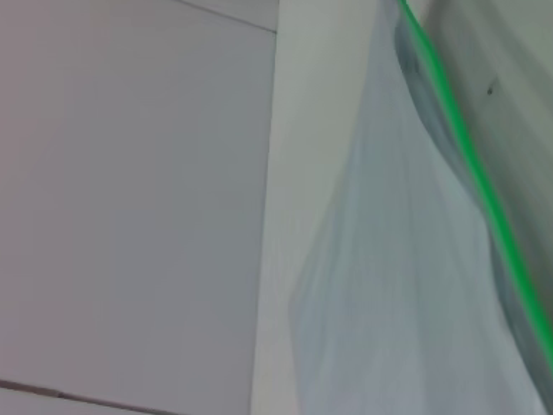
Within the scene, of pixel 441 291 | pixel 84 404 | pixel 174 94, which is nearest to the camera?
pixel 441 291

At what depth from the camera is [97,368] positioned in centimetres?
55.0

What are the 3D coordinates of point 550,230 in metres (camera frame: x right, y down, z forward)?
(0.086, 0.007, 0.269)

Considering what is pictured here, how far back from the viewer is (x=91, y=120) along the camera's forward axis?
0.677 meters

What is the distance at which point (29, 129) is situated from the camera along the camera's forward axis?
65.2cm

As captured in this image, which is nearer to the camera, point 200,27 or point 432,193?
point 432,193

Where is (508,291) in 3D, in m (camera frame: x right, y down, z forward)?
(0.076, 0.028, 0.281)

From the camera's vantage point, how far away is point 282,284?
22.39 inches

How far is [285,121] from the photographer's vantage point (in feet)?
2.264

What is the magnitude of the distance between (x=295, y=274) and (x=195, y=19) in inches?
13.45

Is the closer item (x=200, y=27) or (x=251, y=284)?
(x=251, y=284)

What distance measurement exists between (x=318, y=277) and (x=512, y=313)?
0.226 m

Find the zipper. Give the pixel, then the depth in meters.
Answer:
(496, 214), 0.304 meters

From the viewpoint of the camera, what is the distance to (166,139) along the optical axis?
0.690 meters

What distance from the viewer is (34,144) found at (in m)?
0.644

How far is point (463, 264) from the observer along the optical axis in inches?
12.47

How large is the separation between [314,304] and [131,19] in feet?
1.249

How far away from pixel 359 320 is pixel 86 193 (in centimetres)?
28.9
